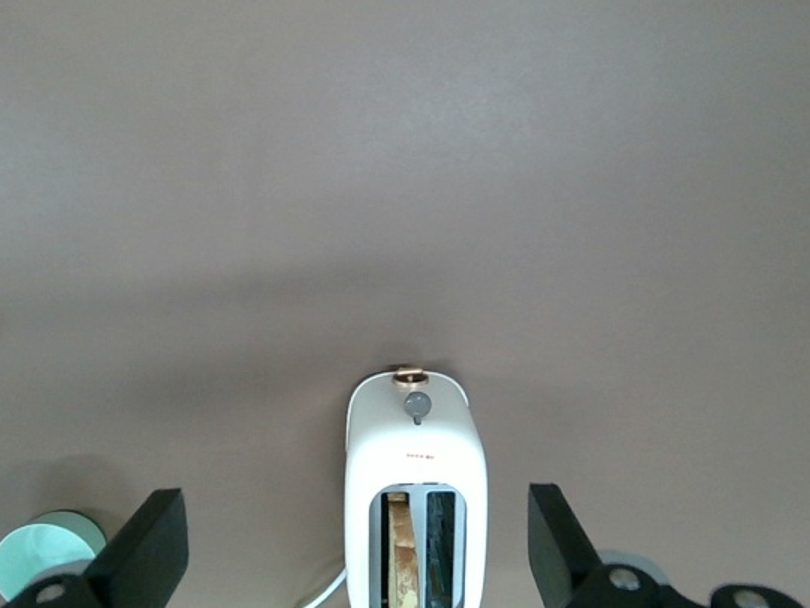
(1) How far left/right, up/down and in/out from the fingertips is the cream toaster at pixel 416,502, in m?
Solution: right by 0.031, down by 0.174, forward by 0.335
